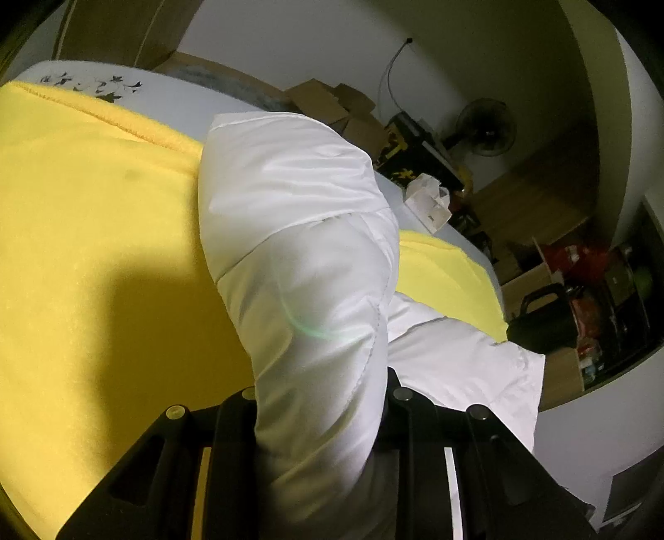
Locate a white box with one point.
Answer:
(427, 199)

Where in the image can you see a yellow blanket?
(83,207)

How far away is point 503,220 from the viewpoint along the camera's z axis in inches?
71.85

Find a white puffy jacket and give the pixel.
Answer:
(299, 249)

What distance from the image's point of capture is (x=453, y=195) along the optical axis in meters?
1.629

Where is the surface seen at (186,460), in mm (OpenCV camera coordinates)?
(-42, 54, 53)

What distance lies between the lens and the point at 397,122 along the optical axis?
4.721ft

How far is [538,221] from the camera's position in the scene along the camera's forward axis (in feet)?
5.063

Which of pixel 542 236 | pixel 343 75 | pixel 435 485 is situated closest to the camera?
pixel 435 485

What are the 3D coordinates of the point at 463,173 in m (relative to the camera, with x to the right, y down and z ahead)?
(0.994, -0.777, 1.567)

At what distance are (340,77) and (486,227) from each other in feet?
5.690

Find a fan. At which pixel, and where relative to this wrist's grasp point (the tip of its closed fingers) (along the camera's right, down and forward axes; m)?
[485, 124], offset (1.008, -1.025, 1.046)

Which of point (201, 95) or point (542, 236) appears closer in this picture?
point (201, 95)

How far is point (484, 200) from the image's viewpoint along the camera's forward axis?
6.624ft

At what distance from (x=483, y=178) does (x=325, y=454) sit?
2.612 meters

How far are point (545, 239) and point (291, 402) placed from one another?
2270 mm

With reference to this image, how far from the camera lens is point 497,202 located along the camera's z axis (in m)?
1.897

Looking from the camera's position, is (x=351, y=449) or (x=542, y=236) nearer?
(x=351, y=449)

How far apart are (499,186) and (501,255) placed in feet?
2.291

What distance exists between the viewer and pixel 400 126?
1.400 meters

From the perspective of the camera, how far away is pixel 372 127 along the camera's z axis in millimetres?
1105
